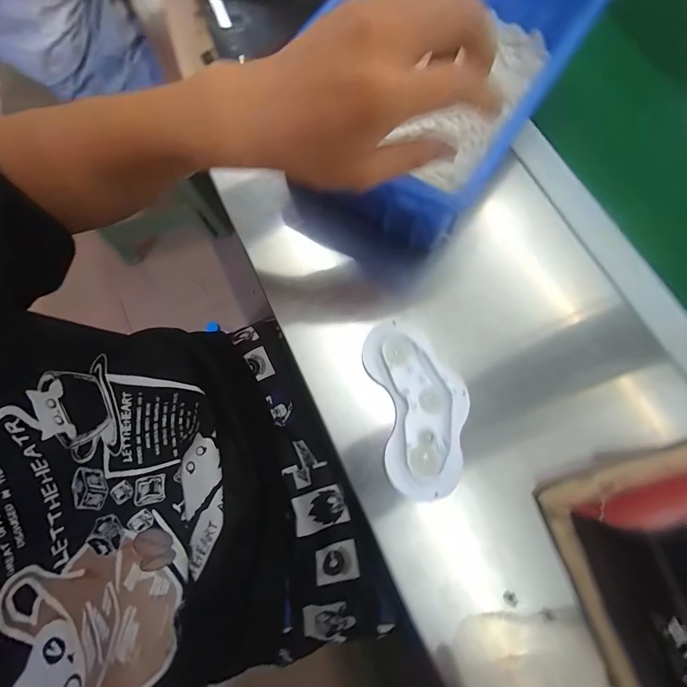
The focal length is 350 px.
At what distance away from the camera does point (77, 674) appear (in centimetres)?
21.5

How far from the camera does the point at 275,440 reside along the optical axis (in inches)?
16.24

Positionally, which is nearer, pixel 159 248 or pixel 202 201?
pixel 202 201

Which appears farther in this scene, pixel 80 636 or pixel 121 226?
pixel 121 226

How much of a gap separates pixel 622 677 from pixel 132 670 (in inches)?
13.57

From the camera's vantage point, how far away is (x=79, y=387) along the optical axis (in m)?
0.392

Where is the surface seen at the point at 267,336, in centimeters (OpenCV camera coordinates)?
(-9.4, -0.8, 43.7)

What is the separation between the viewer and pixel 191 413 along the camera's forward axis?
0.355 m

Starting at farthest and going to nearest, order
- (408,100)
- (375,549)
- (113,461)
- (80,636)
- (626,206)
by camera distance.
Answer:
(626,206) → (375,549) → (113,461) → (80,636) → (408,100)

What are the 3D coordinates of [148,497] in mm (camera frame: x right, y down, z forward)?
(-172, 136, 314)

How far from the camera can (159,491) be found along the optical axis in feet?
1.039

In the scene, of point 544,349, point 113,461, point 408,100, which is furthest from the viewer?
point 544,349

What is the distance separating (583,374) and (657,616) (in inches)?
37.50

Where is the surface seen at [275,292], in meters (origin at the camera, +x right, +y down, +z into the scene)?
(-0.086, -0.064, 0.450)

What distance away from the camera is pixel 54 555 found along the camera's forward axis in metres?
0.231

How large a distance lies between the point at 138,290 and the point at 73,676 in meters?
1.182

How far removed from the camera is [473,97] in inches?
7.24

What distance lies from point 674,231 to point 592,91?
225 millimetres

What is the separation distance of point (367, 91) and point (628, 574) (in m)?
0.324

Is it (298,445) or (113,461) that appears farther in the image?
(298,445)

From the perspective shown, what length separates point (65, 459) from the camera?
0.856ft

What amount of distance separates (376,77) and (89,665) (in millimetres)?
377

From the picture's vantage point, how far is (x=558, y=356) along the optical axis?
43.31 inches
